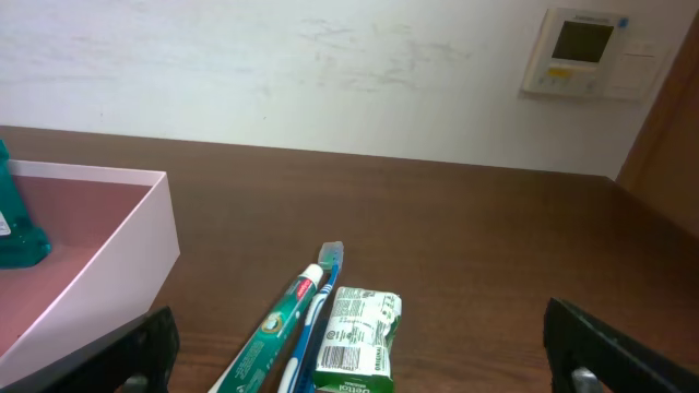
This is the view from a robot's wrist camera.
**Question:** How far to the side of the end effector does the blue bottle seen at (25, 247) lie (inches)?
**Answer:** Left: 11.2 inches

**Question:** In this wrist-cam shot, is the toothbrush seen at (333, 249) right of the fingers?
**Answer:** No

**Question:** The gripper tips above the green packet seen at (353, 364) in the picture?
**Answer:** Yes

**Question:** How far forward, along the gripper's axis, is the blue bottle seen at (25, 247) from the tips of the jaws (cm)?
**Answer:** 18.8 centimetres

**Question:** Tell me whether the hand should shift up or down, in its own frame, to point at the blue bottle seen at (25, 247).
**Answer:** Down

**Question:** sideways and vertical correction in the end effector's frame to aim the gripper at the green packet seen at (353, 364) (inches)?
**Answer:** Right: 0.2 inches / down: 5.1 inches

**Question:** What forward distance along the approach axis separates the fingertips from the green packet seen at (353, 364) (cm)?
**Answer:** 9.6 centimetres

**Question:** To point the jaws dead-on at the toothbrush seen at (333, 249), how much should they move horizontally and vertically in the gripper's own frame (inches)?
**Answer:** Left: 0.6 inches / down: 5.2 inches

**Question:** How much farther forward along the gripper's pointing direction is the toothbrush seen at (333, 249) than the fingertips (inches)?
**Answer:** 9.4 inches

